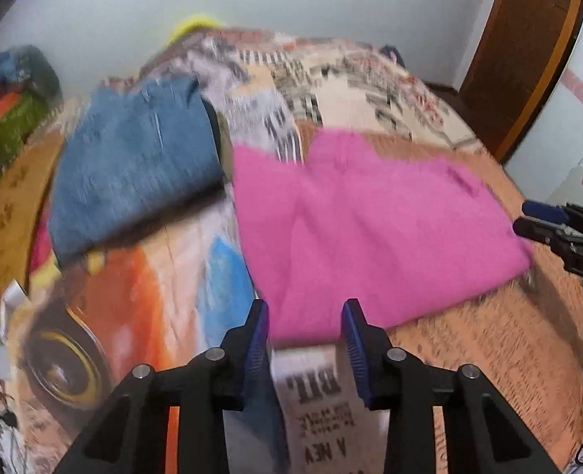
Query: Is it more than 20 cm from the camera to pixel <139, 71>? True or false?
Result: True
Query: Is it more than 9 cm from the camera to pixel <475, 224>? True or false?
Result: True
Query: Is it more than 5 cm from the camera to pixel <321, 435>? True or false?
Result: True
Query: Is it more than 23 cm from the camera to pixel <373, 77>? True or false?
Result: True
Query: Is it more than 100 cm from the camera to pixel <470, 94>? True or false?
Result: True
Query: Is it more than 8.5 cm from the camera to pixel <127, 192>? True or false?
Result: True
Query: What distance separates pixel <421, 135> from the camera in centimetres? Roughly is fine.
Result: 34 cm
